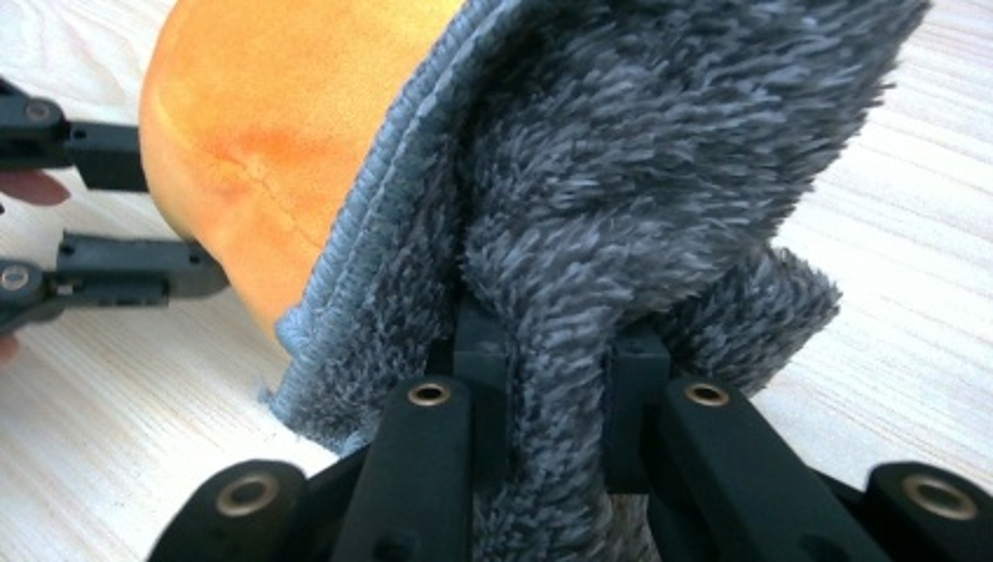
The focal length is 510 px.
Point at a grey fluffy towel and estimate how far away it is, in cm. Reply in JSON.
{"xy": [612, 134], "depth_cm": 6.8}
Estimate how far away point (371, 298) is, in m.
0.08
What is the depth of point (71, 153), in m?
0.15
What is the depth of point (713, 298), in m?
0.08
